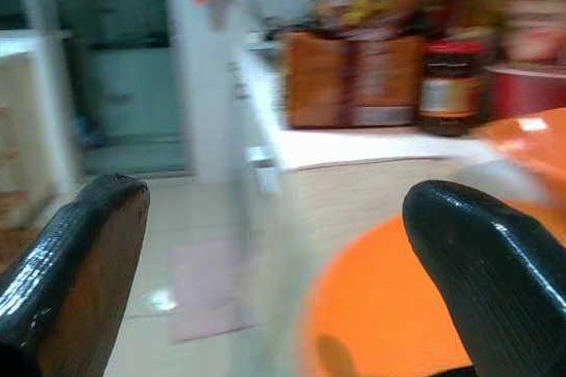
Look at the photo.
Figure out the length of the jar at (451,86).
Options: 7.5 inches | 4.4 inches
4.4 inches
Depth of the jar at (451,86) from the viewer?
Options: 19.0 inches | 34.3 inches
19.0 inches
